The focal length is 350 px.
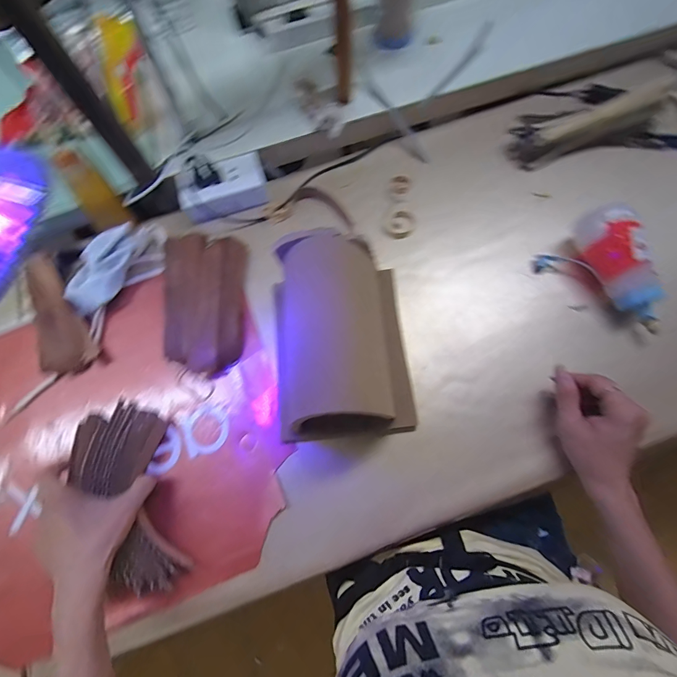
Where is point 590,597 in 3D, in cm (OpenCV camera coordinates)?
(16.6, 17.0, 22.7)

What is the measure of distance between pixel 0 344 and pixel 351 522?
534 mm

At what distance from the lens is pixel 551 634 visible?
0.684 ft

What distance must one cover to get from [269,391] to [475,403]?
247 millimetres

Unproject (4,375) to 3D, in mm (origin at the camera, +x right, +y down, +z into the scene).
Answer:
(-455, 51, 470)

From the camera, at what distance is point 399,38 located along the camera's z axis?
1.878ft

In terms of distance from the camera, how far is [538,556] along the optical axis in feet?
1.25

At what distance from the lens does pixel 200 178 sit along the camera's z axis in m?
0.50

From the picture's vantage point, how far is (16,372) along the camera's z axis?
472 mm

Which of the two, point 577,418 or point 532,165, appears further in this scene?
point 532,165

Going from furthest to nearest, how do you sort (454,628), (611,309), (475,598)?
(611,309)
(475,598)
(454,628)

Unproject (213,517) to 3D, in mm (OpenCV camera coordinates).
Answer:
(-139, 199, 384)

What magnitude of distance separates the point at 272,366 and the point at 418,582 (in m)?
0.28

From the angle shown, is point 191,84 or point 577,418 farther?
point 191,84

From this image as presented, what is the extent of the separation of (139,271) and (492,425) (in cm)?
50.8

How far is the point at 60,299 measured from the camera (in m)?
0.46

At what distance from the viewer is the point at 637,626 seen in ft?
0.69

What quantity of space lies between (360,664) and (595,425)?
0.972 ft

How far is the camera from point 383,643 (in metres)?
0.22

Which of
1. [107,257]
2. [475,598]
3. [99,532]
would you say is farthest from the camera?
[107,257]

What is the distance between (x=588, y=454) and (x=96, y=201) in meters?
0.68

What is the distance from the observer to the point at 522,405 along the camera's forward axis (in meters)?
0.40

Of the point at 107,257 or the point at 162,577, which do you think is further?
the point at 107,257
